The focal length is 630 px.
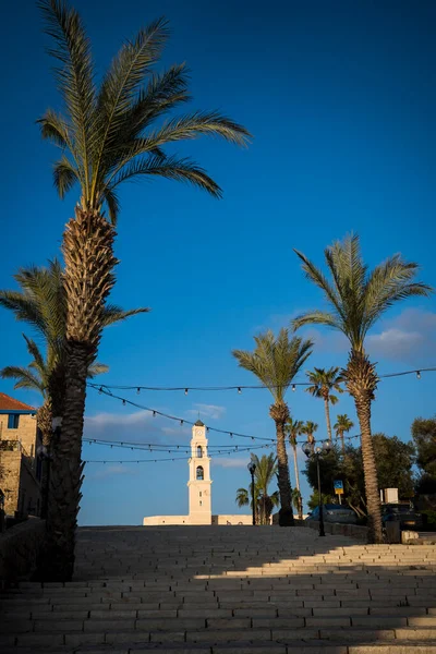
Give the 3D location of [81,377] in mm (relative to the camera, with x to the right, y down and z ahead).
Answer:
(-2874, 1065, 13148)

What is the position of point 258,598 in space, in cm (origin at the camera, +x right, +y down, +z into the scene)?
(66, 441, 1016)

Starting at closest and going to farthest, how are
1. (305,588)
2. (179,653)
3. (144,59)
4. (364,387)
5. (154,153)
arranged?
(179,653) < (305,588) < (144,59) < (154,153) < (364,387)

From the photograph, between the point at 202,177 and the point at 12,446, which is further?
the point at 12,446

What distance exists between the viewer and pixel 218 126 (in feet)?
47.7

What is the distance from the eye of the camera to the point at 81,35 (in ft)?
43.2

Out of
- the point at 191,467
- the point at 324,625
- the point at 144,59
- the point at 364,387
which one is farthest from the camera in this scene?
the point at 191,467

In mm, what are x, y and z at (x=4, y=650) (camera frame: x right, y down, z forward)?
(-2671, 4051, 7844)

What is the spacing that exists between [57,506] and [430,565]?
27.4 ft

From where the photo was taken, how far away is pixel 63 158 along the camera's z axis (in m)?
14.8

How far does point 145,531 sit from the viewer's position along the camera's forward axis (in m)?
25.2

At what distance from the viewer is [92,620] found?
29.6 feet

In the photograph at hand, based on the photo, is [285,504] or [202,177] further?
[285,504]

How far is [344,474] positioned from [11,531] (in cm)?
3473

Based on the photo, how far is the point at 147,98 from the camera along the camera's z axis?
14195mm

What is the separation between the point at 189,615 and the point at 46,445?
17840 millimetres

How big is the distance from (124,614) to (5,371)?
969 inches

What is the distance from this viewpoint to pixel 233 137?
14477 millimetres

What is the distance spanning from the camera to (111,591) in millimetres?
10758

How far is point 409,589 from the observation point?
1087 centimetres

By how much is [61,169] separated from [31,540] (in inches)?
380

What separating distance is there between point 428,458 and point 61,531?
3526 cm
